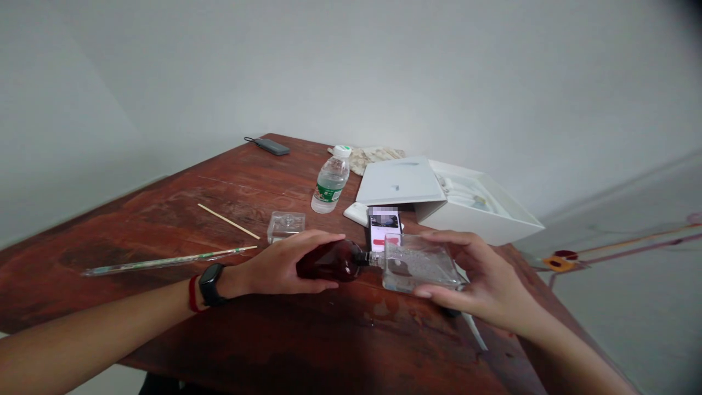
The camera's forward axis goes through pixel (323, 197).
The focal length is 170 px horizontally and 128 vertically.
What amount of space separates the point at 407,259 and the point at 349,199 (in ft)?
0.99

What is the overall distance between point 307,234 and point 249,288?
0.11m

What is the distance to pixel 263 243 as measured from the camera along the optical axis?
1.128 feet

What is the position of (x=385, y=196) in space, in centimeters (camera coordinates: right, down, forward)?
(17.0, -0.3, 47.3)

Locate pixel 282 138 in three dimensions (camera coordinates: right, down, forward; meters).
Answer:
(-0.206, -0.382, 0.842)

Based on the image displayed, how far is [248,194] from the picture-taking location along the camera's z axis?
461mm

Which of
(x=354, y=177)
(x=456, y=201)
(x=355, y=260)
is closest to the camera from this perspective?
(x=355, y=260)

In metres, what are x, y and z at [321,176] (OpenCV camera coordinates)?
(-0.005, -0.056, 0.363)

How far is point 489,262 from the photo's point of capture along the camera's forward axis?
16.5cm

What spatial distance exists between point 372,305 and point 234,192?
1.453 feet

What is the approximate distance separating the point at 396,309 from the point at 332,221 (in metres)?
0.24

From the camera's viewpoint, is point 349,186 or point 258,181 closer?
point 258,181

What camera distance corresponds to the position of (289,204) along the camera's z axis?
1.481 ft

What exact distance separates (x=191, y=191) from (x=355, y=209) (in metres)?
0.42

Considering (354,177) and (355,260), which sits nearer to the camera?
(355,260)

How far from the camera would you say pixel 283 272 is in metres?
0.22

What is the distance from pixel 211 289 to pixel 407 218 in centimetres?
47.7

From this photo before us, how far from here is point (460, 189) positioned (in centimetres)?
54.4

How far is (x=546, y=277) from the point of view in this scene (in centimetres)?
101.9

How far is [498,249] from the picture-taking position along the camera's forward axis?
1.421 ft

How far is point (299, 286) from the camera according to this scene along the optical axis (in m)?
0.22

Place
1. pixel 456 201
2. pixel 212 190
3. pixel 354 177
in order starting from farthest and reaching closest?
pixel 354 177 → pixel 456 201 → pixel 212 190
